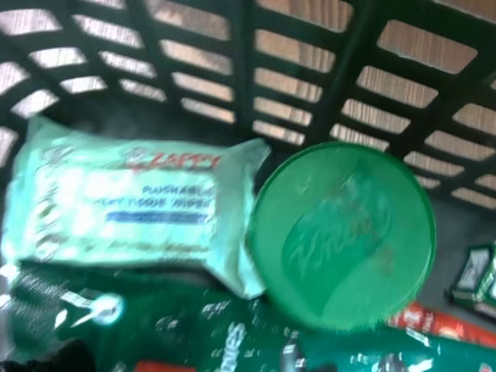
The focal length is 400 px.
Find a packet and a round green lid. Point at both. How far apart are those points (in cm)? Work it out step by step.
Packet: pixel (121, 203), depth ≈ 18.4 cm
Round green lid: pixel (343, 232), depth ≈ 13.9 cm
Gap in the image plane ≈ 9.9 cm
Depth gap = 18.4 - 13.9 = 4.5 cm
Total distance = √(gap in the image plane² + depth gap²) = √(9.9² + 4.5²) = 10.9 cm
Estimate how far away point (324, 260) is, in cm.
13.8
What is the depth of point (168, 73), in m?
0.172
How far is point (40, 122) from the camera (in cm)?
19.3
